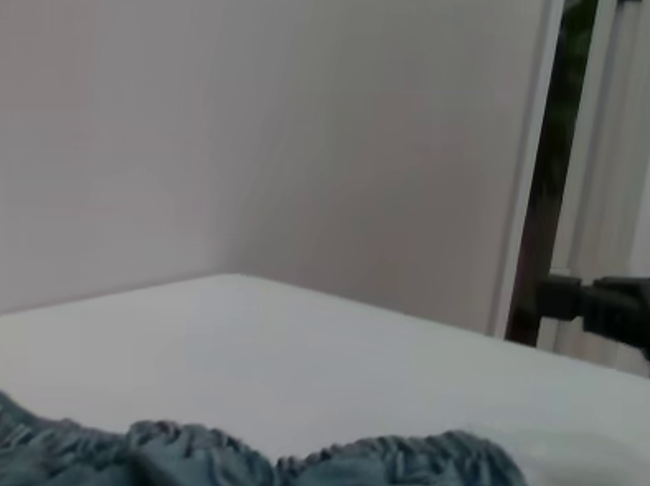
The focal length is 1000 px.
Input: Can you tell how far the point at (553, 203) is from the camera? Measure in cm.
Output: approx. 224.4 cm
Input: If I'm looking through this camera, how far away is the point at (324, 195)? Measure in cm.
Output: approx. 90.9 cm
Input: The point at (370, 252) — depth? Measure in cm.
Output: approx. 101.0 cm
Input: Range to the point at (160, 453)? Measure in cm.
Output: approx. 29.1 cm
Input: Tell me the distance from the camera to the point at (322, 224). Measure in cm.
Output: approx. 91.8 cm
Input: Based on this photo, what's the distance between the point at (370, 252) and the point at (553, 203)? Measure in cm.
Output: approx. 132.0 cm
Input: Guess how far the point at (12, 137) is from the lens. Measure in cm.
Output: approx. 58.9 cm
